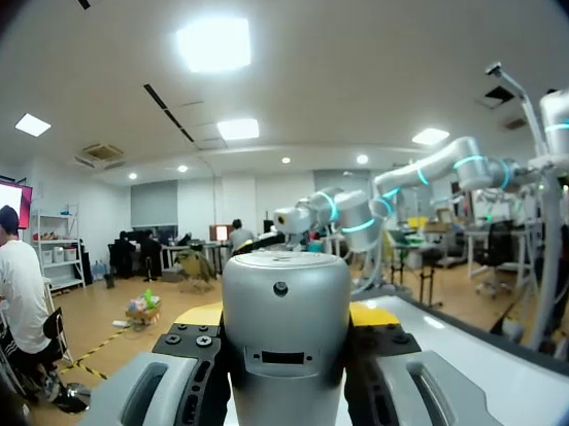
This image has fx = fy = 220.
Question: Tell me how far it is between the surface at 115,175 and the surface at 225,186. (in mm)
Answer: approx 2809 mm

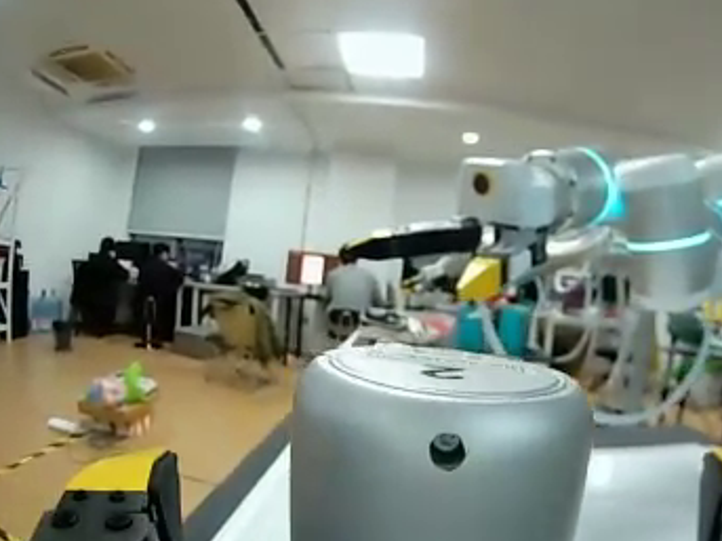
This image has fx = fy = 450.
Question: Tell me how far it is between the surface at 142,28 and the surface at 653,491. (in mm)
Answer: approx 3697 mm

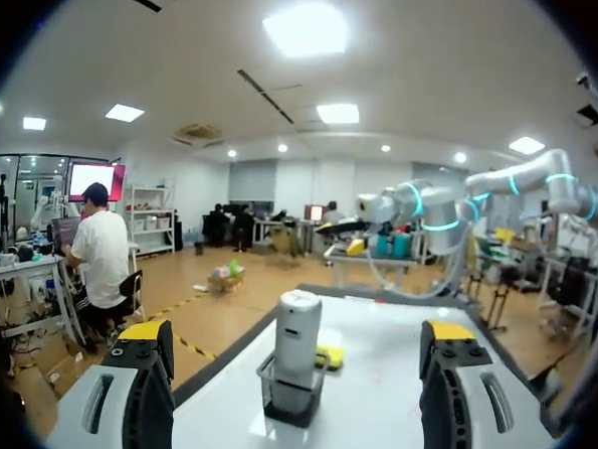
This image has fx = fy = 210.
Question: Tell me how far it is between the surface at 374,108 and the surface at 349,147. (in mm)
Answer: approx 1680 mm

